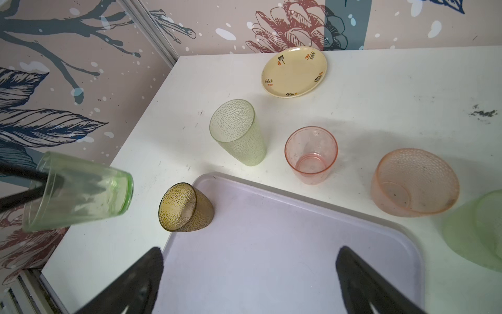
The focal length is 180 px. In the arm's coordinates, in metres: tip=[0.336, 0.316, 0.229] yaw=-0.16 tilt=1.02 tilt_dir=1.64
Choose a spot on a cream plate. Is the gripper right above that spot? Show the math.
Cream plate: pixel (293, 72)
Spot straight below the gripper: (297, 261)
Gap right in the image ≈ 0.038 m, ignoring height (the point only appears left of the landing spot because of the viewpoint)
Gap up in the image ≈ 0.376 m
Image right, in the arm's axes = (cos(yaw), sin(yaw)) = (cos(-0.16), sin(-0.16)) = (0.987, -0.159)
Image up, in the arm's axes = (-sin(yaw), cos(yaw)) = (0.159, 0.987)
Move = gap right · image right + gap up · image up = 0.038 · (0.987, -0.159) + 0.376 · (0.159, 0.987) = (0.097, 0.365) m
Target = tip + move = (0.336, 0.316) + (0.097, 0.365) = (0.433, 0.681) m
Length of the move = √(0.097² + 0.365²) = 0.378 m
Lined up (within 0.02 m)? 0.378 ≥ 0.02, so no
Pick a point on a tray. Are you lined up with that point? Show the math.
Tray: pixel (255, 263)
Spot straight below the gripper: (297, 261)
Gap right in the image ≈ -0.067 m
Gap up in the image ≈ -0.003 m
Image right, in the arm's axes = (cos(yaw), sin(yaw)) = (cos(-0.16), sin(-0.16)) = (0.987, -0.159)
Image up, in the arm's axes = (-sin(yaw), cos(yaw)) = (0.159, 0.987)
Move = gap right · image right + gap up · image up = -0.067 · (0.987, -0.159) + (-0.003) · (0.159, 0.987) = (-0.067, 0.008) m
Target = tip + move = (0.336, 0.316) + (-0.067, 0.008) = (0.269, 0.324) m
Length of the move = √((-0.067)² + 0.008²) = 0.067 m
Lined up (within 0.02 m)? 0.067 ≥ 0.02, so no
